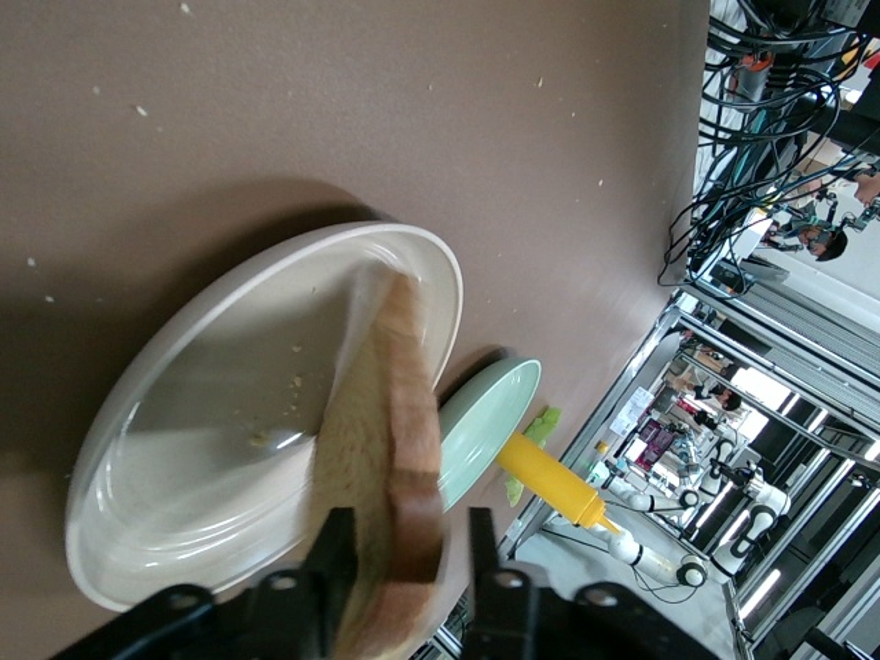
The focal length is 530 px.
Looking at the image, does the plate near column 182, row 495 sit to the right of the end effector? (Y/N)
N.
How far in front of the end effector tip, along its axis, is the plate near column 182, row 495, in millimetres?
56 millimetres in the pointing direction.
